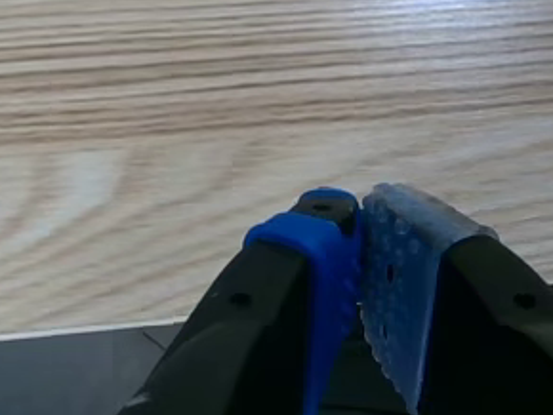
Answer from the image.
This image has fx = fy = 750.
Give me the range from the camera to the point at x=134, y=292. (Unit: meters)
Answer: 0.146 m
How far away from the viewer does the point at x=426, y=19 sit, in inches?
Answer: 6.0 in
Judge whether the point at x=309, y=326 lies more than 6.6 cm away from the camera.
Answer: yes
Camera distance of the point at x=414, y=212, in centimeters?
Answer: 11.9 cm
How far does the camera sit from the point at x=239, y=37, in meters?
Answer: 0.151 m
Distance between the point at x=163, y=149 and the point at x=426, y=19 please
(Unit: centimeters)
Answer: 6.0 cm
